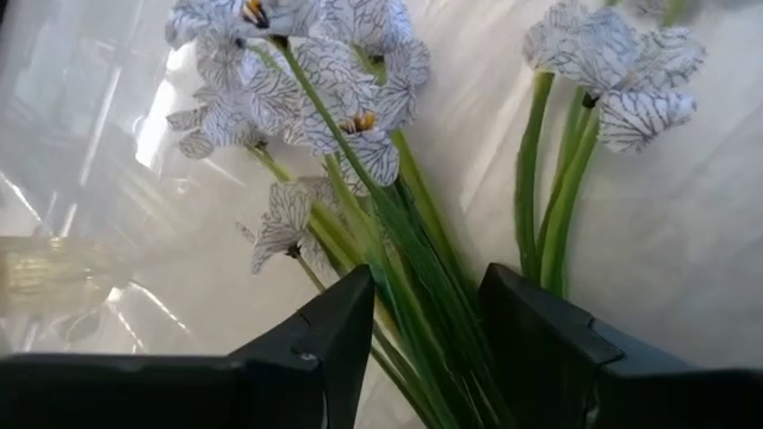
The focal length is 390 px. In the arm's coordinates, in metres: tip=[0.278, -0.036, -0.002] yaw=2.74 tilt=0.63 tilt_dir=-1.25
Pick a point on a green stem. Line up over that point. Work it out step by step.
Green stem: at (544, 79)
Where the gripper would land: (420, 286)
Error right in the picture ≈ 0.035 m
Error up in the picture ≈ 0.055 m
Picture right, in the arm's axes = (cos(yaw), sin(yaw)) = (cos(2.74), sin(2.74)) = (-0.920, 0.391)
Picture up, in the arm's axes = (-sin(yaw), cos(yaw)) = (-0.391, -0.920)
Move = error right * picture right + error up * picture up = 0.035 * (-0.920, 0.391) + 0.055 * (-0.391, -0.920) = (-0.054, -0.037) m
Target = tip + move = (0.278, -0.036) + (-0.054, -0.037) = (0.224, -0.073) m
Distance to move = sqrt((-0.054)^2 + (-0.037)^2) = 0.065 m
Lined up already (within 0.02 m)? 0.065 >= 0.02, so no
